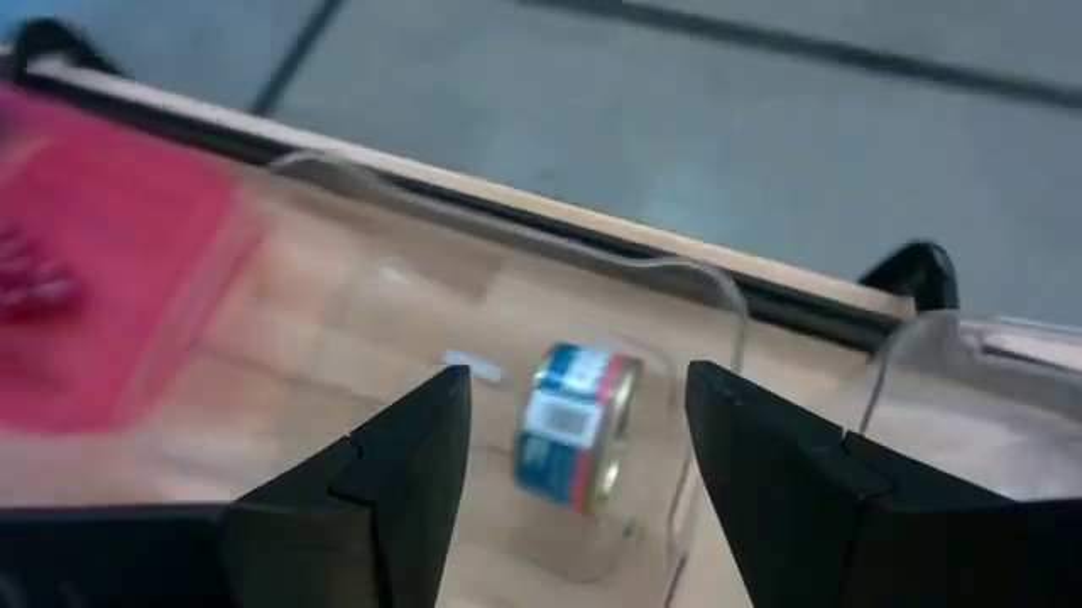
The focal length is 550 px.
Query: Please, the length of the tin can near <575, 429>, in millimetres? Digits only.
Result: 76
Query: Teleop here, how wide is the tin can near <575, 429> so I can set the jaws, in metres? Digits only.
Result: 0.044
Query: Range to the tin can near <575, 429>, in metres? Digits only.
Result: 0.245
